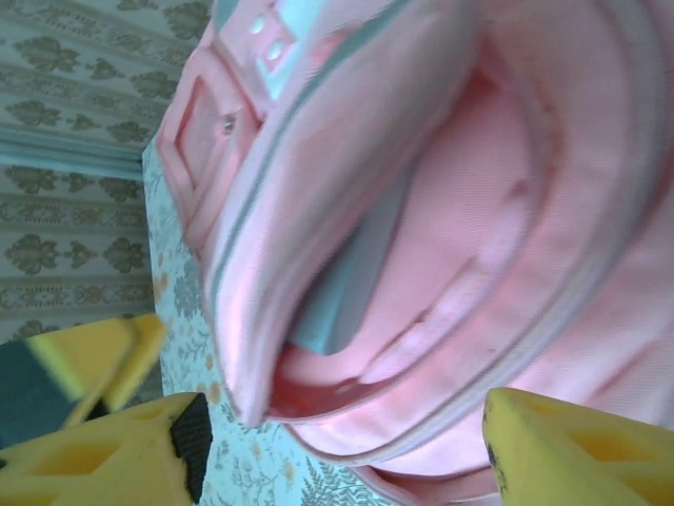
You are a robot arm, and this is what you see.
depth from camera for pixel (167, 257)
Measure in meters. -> I'd estimate 0.635 m.
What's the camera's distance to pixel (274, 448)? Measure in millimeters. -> It's about 415 mm away.
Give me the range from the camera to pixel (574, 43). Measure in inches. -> The camera is 5.3 in from pixel (574, 43).
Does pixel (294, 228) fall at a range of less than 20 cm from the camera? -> yes
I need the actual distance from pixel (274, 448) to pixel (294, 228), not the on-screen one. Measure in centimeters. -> My estimate is 35.1 cm.
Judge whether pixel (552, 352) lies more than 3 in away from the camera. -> yes
